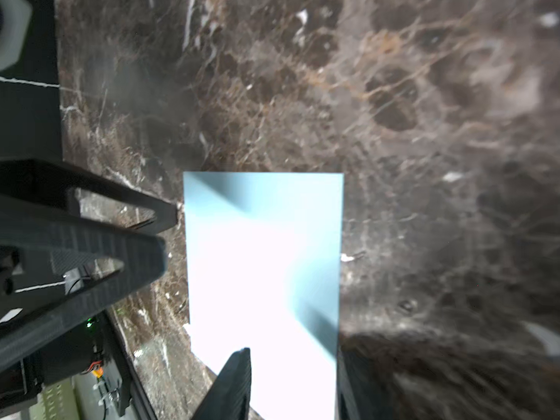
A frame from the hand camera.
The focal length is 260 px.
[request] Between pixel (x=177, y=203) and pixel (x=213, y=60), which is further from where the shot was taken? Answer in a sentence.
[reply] Pixel (x=177, y=203) lies farther out.
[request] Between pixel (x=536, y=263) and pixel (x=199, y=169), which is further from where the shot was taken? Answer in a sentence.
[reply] Pixel (x=199, y=169) lies farther out.
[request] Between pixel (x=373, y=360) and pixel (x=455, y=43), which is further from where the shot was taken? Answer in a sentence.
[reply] Pixel (x=373, y=360) lies farther out.
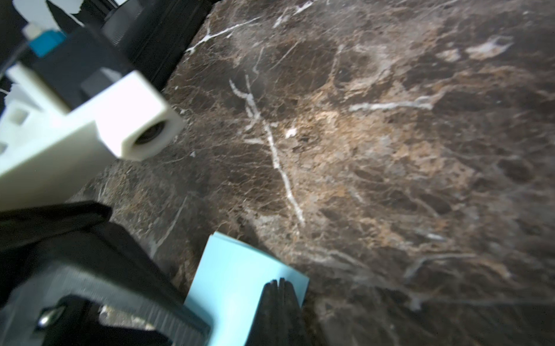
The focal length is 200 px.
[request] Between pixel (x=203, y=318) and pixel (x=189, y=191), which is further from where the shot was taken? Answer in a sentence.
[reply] Pixel (x=189, y=191) lies farther out.
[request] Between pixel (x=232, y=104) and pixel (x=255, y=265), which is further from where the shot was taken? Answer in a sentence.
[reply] Pixel (x=232, y=104) lies farther out.
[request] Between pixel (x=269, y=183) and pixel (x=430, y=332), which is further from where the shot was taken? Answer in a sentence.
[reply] Pixel (x=269, y=183) lies farther out.
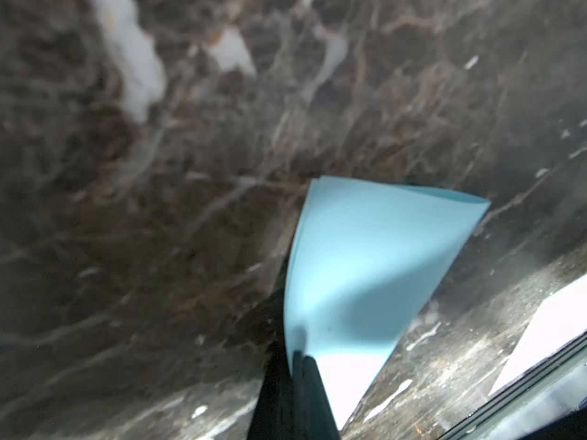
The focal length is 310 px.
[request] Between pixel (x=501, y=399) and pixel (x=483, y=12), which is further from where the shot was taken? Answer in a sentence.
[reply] Pixel (x=501, y=399) lies farther out.
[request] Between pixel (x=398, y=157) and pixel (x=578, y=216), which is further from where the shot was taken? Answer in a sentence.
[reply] Pixel (x=578, y=216) lies farther out.
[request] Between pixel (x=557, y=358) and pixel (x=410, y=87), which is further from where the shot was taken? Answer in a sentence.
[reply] Pixel (x=557, y=358) lies farther out.
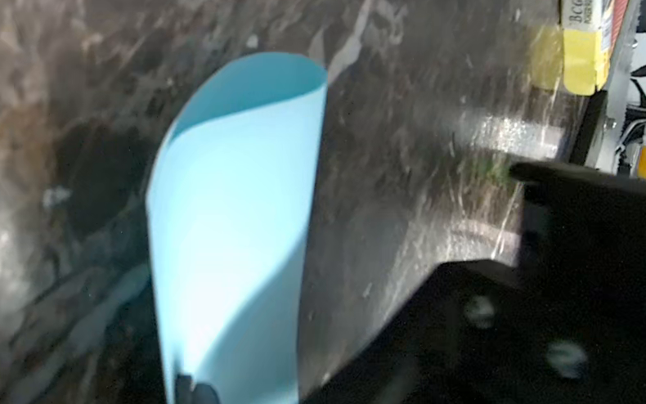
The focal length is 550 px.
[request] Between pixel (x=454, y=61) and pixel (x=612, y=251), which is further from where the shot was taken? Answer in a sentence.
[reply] Pixel (x=454, y=61) lies farther out.
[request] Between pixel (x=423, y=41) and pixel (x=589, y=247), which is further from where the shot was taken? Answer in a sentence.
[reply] Pixel (x=423, y=41) lies farther out.
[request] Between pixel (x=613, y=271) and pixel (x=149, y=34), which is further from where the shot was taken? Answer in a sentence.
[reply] Pixel (x=613, y=271) lies farther out.
